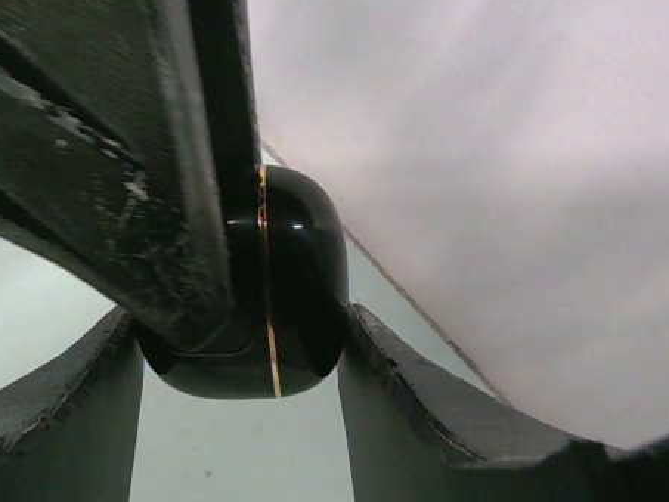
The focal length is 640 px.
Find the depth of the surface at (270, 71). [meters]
Its depth is about 0.598 m.
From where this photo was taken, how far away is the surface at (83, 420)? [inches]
Looks like 3.3 in.
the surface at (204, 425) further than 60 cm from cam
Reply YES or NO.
NO
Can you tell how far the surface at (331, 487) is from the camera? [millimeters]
About 466 mm from the camera.
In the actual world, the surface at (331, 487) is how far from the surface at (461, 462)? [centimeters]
They're about 42.6 cm apart.
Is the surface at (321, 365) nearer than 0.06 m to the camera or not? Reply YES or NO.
NO
